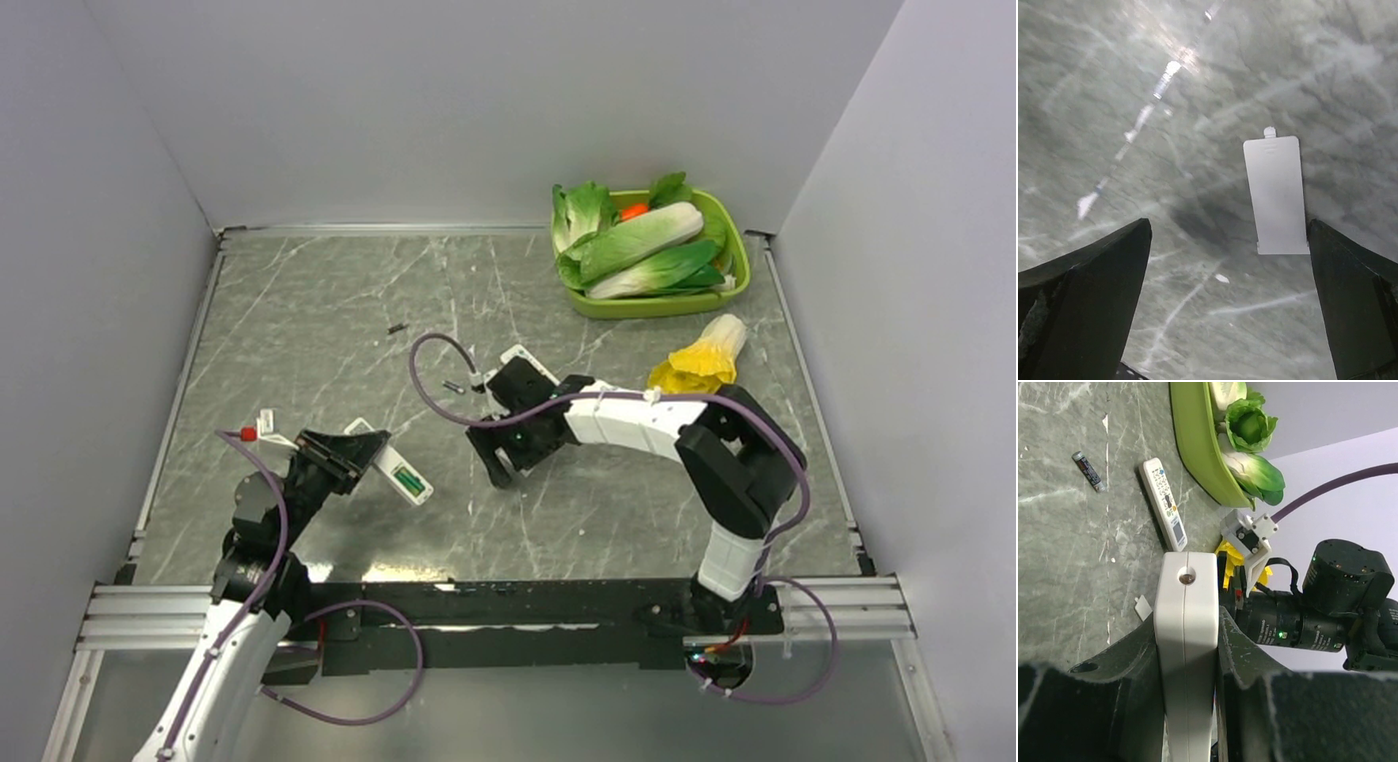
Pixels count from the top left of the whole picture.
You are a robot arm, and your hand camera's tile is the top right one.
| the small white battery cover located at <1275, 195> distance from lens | 5.8 inches |
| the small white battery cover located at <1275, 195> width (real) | 1.0 inches |
